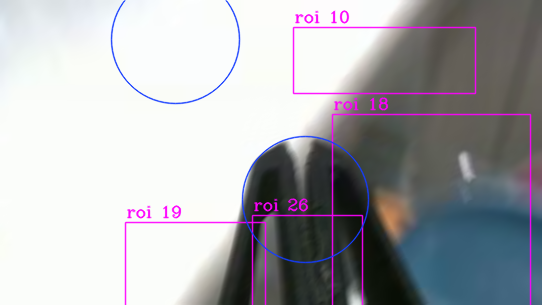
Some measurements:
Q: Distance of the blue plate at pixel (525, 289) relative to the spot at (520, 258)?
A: Approximately 1.0 in
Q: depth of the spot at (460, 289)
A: Approximately 19.9 in
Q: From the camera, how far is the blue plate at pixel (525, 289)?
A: Approximately 19.4 in
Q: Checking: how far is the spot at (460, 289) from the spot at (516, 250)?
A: Approximately 2.2 in
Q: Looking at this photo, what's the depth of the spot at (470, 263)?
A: Approximately 19.8 in
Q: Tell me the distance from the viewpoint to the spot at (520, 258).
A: Approximately 19.4 in
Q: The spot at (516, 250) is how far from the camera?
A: Approximately 19.5 in
